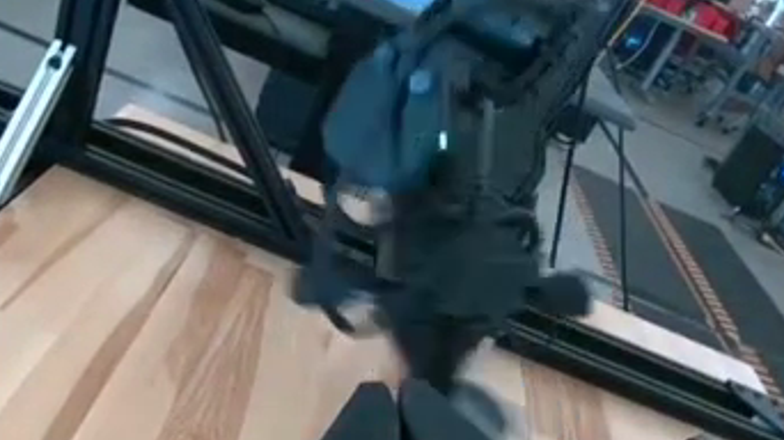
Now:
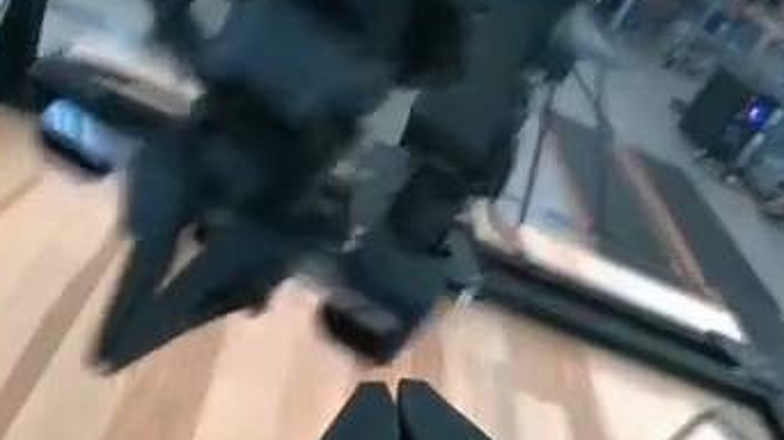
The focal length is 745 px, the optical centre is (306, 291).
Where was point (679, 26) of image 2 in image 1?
[711, 85]
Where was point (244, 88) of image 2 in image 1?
moved
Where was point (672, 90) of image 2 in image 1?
[705, 149]
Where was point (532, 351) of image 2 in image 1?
[550, 396]
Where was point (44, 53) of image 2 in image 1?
[99, 118]
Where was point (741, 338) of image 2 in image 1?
[763, 388]
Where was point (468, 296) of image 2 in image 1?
[491, 341]
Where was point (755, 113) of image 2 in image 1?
out of view
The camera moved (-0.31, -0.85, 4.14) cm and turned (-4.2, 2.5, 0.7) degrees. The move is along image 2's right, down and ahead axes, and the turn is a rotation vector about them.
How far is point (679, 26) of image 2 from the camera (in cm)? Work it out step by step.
Match in image 1: (711, 85)
Lens distortion: small
With the camera's turn undone = (711, 85) rotated by (4.2, -2.5, -0.7) degrees = (676, 25)
Parallax in x = 676 - 679 = -3 px, too small to triangulate
Depth ≈ 452.4 cm
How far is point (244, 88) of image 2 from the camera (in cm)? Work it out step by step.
Match in image 1: it moved, so can't triangulate
Depth ≈ 27.0 cm
